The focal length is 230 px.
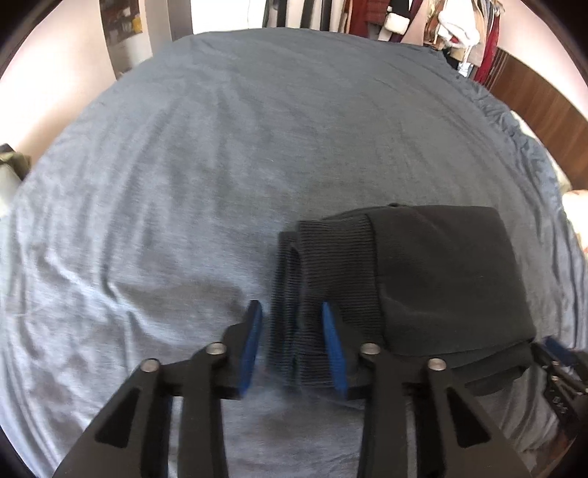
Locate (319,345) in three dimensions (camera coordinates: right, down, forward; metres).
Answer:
(0.016, 0.054, 0.118)

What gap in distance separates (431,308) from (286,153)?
8.30 inches

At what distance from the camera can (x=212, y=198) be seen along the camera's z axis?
205 millimetres

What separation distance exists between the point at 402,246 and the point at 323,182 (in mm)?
123

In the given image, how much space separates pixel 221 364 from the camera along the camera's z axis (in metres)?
0.069

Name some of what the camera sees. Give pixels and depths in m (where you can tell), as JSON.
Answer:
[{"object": "black pants", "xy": [433, 279], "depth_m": 0.118}, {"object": "wooden headboard", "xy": [544, 109]}, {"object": "blue-grey bed sheet", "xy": [220, 154], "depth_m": 0.234}]

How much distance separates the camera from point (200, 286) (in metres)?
0.168

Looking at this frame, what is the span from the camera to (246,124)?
10.41 inches

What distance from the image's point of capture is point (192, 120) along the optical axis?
0.883ft

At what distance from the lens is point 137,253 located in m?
0.176

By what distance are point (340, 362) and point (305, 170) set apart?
0.200 m

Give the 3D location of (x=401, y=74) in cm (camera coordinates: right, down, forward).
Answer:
(33.4, -53.3, 47.3)

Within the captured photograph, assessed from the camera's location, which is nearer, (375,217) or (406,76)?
(375,217)

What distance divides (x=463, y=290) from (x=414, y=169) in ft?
0.652

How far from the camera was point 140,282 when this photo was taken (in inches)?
6.50

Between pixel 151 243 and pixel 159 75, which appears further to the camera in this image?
pixel 159 75

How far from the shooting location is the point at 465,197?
24.3 centimetres

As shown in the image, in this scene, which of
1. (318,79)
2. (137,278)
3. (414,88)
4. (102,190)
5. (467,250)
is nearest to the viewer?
(467,250)
